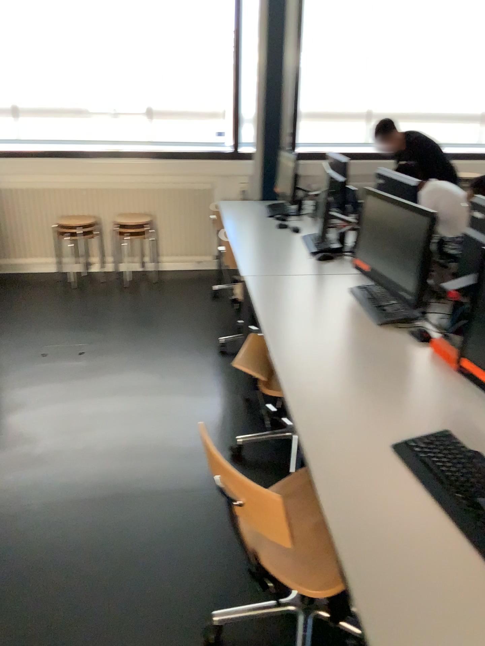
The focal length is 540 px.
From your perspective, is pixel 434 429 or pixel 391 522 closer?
pixel 391 522

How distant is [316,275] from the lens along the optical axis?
284 cm

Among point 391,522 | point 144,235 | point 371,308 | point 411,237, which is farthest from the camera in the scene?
point 144,235

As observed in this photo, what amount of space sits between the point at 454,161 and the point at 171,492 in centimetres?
347

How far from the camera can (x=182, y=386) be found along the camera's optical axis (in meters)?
3.17

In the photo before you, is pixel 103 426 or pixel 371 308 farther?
pixel 103 426

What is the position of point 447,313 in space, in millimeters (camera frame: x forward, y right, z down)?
(2273, 870, -13)

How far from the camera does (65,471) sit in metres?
2.42

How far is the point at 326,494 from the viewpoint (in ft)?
4.21

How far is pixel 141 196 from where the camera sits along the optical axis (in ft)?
16.4

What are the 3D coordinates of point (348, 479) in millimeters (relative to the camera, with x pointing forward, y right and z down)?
(1308, 261, 399)

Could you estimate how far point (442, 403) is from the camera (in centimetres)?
165

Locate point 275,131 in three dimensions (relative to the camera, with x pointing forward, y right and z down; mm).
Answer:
(4695, 296, -1616)

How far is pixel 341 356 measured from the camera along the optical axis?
1943 millimetres

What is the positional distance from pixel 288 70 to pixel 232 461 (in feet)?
11.2

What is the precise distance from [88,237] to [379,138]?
264 cm

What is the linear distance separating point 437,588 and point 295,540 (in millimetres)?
456

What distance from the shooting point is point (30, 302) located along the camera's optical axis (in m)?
4.38

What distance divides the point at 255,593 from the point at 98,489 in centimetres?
83

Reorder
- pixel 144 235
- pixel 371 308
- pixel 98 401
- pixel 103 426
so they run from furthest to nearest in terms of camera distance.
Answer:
pixel 144 235 → pixel 98 401 → pixel 103 426 → pixel 371 308

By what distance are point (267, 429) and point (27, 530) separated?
47.7 inches

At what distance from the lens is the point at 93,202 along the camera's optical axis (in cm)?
489

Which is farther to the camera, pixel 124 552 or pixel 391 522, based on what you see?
pixel 124 552
